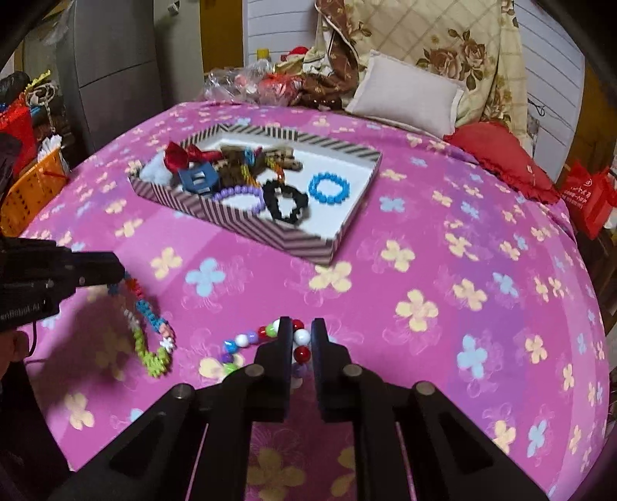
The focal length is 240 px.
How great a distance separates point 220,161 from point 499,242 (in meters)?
0.448

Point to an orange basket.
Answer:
(31, 189)

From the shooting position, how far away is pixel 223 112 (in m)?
0.636

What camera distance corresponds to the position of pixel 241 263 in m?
0.219

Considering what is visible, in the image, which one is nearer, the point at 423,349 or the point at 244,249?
the point at 423,349

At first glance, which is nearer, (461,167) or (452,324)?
(452,324)

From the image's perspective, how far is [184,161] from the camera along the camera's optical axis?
1.007 ft

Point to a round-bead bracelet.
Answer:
(247, 341)

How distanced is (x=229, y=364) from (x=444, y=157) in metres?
0.581

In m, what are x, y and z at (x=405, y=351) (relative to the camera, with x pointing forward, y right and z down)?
(0.162, 0.084, 0.069)

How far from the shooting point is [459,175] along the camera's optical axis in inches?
15.00

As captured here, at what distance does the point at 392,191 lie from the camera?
31.1 cm

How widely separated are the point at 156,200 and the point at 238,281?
19.9 cm

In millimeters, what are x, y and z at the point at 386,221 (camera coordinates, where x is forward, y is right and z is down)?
(263, 105, -50)

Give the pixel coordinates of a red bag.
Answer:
(590, 200)

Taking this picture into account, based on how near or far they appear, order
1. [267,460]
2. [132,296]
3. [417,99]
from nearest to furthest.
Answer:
[267,460], [132,296], [417,99]

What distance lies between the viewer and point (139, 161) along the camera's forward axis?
404 millimetres

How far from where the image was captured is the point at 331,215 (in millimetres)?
265

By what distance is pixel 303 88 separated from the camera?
74.7 cm
